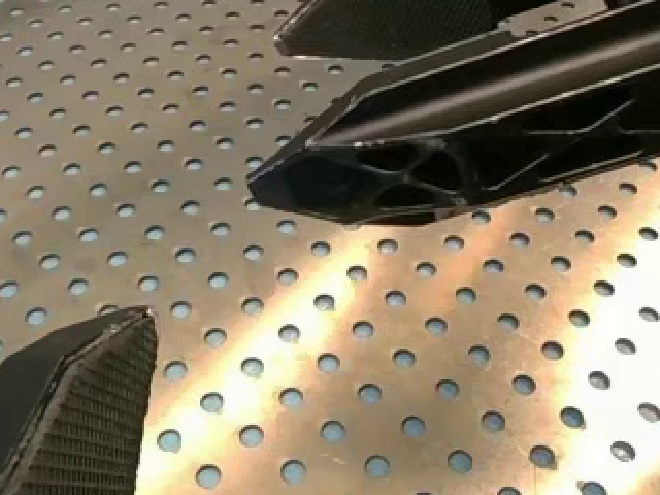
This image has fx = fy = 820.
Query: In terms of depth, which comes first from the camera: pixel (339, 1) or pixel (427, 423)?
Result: Pixel (339, 1).
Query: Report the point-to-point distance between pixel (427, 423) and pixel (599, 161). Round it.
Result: 11 centimetres.
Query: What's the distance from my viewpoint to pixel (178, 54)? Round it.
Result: 33 centimetres.
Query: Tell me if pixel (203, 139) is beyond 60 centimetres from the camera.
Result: No.
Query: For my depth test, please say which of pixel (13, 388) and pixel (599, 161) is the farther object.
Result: Pixel (599, 161).
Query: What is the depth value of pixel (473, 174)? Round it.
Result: 13 centimetres.
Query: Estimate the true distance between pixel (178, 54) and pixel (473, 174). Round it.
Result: 23 centimetres.
